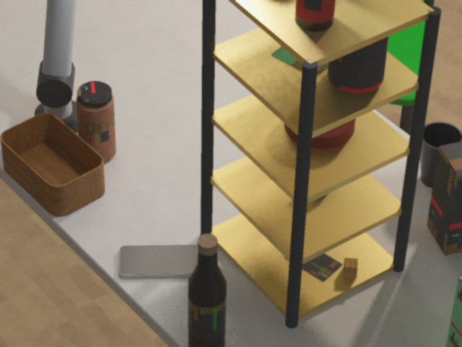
Euclidean the phone at (157, 261)–the bottle at (206, 297) (m):
0.25
lens-to-bottle at (206, 297) distance (m):
2.21
the surface at (264, 208) distance to camera (m):
2.35
camera range to the phone at (157, 261) (m):
2.44
3D dist the bin at (53, 164) to the surface at (168, 216) (m):
0.25
